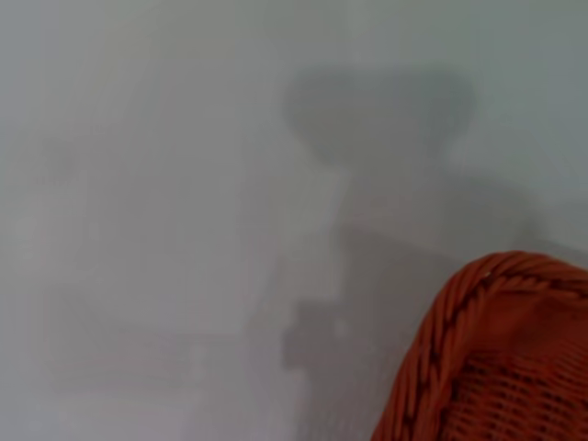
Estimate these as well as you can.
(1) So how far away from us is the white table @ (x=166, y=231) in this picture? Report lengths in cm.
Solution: ~31.4 cm
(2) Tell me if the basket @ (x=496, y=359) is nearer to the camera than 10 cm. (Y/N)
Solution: N
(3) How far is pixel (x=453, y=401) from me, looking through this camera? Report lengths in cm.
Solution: ~27.4 cm
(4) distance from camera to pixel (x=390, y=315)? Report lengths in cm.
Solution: ~29.1 cm
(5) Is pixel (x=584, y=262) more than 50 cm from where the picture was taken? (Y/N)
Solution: N
